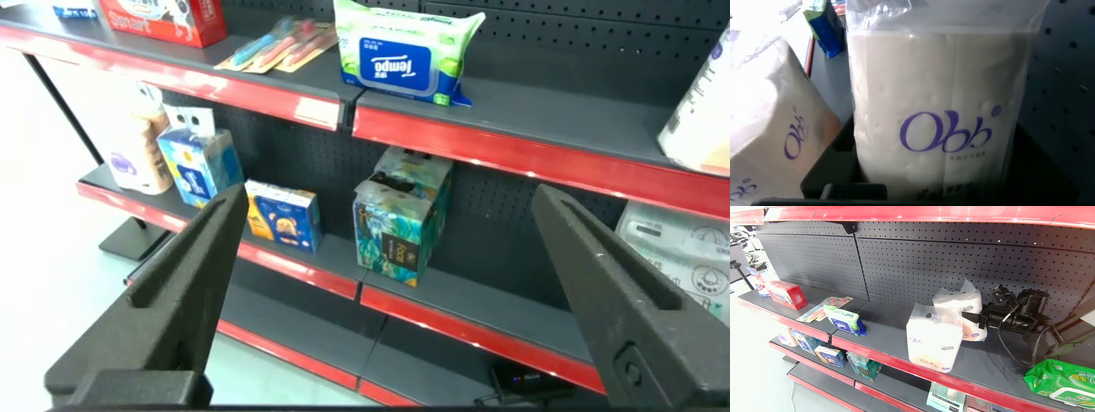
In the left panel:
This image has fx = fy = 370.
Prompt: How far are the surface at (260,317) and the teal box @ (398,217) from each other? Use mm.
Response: 582 millimetres.

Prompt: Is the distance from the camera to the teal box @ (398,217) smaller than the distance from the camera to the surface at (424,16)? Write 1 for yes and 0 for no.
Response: 0

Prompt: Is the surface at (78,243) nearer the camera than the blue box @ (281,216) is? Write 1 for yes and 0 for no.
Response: 0

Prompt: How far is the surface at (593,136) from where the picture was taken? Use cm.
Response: 40.7 centimetres.

